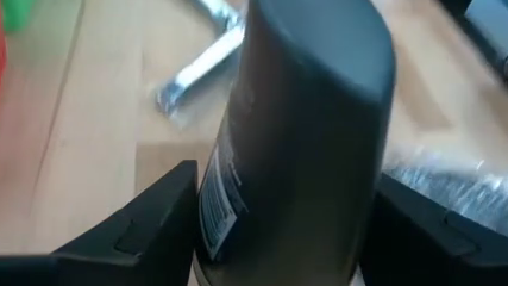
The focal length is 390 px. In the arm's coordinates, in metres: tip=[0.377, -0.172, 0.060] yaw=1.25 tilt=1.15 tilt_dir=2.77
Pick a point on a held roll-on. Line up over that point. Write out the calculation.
Held roll-on: pixel (305, 72)
Spot straight below the gripper: (277, 178)
Error right in the picture ≈ -0.006 m (as if seen from straight overhead; perspective puts the point's pixel right of the landing spot)
Error up in the picture ≈ -0.018 m (as if seen from straight overhead; perspective puts the point's pixel above the landing spot)
Picture right, in the arm's axes = (cos(yaw), sin(yaw)) = (cos(1.25), sin(1.25)) = (0.315, 0.949)
Picture up, in the arm's axes = (-sin(yaw), cos(yaw)) = (-0.949, 0.315)
Move = error right × picture right + error up × picture up = -0.006 × (0.315, 0.949) + (-0.018) × (-0.949, 0.315) = (0.015, -0.011) m
Target = tip + move = (0.377, -0.172) + (0.015, -0.011) = (0.392, -0.183) m
Distance to move = √(0.015² + (-0.011)²) = 0.019 m
Already lined up (within 0.02 m)? 0.019 < 0.02, so yes
